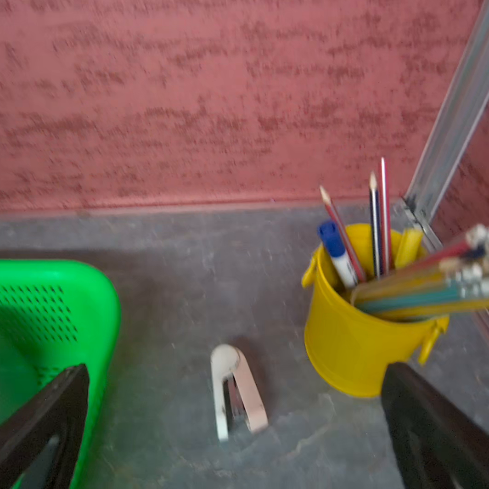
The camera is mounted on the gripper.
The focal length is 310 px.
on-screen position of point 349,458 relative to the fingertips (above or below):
below
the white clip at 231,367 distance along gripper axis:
12.9 cm
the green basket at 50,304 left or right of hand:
left
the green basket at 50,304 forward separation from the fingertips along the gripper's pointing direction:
16.2 cm
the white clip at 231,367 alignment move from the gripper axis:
left by 0.1 cm; down by 15.7 cm
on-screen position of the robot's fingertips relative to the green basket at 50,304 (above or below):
below
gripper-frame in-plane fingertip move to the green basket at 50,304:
left by 17.3 cm; down by 11.9 cm
